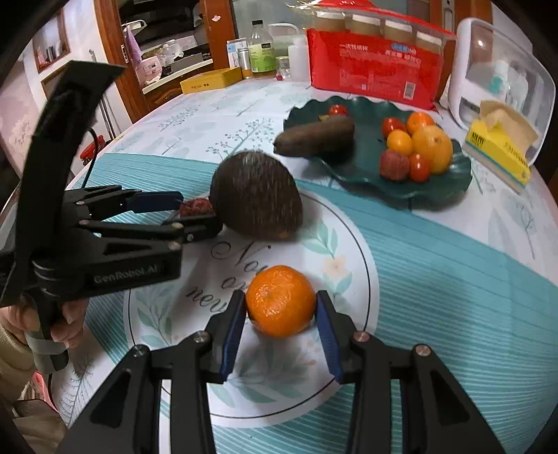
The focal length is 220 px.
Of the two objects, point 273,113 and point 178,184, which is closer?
point 178,184

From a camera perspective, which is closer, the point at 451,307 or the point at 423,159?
the point at 451,307

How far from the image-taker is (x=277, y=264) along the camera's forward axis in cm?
15.2

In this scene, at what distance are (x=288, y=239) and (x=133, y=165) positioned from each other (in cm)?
29.7

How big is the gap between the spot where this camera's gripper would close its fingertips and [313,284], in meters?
0.025

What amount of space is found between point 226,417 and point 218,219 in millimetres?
139

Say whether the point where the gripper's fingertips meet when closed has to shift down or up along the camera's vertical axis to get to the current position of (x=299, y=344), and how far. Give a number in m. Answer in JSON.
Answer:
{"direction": "down", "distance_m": 0.027}

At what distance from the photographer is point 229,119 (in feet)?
1.020

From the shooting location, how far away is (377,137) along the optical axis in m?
0.231

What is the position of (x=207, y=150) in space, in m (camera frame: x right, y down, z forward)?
(-0.098, -0.121, 0.257)

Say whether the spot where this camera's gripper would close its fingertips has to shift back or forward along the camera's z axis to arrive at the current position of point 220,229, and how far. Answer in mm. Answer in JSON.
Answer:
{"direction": "forward", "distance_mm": 35}

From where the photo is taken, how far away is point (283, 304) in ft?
0.337

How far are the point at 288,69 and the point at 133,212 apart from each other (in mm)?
524

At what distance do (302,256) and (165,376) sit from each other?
4.63 inches

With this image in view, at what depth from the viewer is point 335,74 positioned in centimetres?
33.0

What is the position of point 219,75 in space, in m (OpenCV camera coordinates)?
(-0.169, -0.457, 0.445)

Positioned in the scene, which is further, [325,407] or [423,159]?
[423,159]

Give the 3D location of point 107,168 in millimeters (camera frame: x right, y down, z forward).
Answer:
(-332, -138, 295)

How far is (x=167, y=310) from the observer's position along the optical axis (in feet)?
0.451

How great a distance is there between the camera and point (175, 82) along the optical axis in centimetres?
107.7

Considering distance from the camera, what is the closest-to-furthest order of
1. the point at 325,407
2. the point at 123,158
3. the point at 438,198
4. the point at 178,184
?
the point at 325,407
the point at 438,198
the point at 178,184
the point at 123,158

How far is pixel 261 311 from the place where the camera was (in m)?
0.104

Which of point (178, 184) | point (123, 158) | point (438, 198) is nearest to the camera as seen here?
point (438, 198)

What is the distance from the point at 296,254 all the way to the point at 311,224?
30 millimetres

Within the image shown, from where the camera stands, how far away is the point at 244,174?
0.129 m

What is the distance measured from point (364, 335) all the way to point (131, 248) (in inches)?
4.56

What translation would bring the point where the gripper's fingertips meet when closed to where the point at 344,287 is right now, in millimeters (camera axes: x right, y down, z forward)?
(42, -5, 8)
